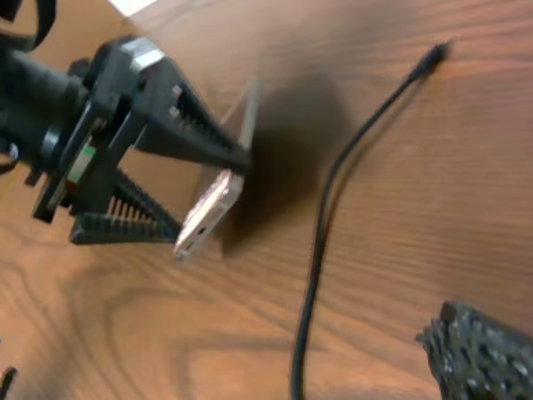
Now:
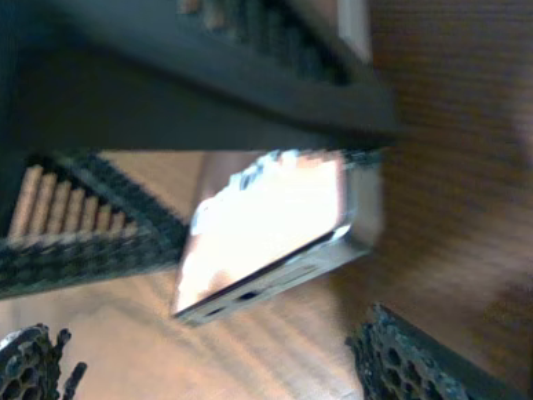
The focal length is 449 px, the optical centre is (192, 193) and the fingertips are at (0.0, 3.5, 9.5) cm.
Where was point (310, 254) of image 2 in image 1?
[219, 201]
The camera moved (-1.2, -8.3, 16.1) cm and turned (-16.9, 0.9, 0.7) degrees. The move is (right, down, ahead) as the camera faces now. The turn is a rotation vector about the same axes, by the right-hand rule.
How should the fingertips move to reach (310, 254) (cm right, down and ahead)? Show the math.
In image 1: (219, 201)
Lens distortion: small
Corrected for the turn = (219, 201) rotated by (16.9, -0.9, -0.7) degrees = (212, 65)
Parallax in y = 65 - 254 = -189 px
Pixels from centre = 65 - 193 = -128 px
Depth = (focal length * move down - pixels from centre * move ahead) / parallax = (449 * (-8.3) - (-128) * 16.1) / (-189) = (-3726.7 - (-2060.8)) / (-189) = -1665.9 / (-189) = 8.8 cm
Right of the camera = (x - centre x) * depth / focal length = (310 - 192) * 8.8 / 449 = 2.3 cm
Down from the camera = (y - centre y) * depth / focal length = (254 - 193) * 8.8 / 449 = 1.2 cm
Offset = (right, down, depth) - fingertips = (2.3, 1.2, 8.8) - (0.0, 3.5, 9.5) = (2.3, -2.3, -0.7) cm
Between the fingers? no
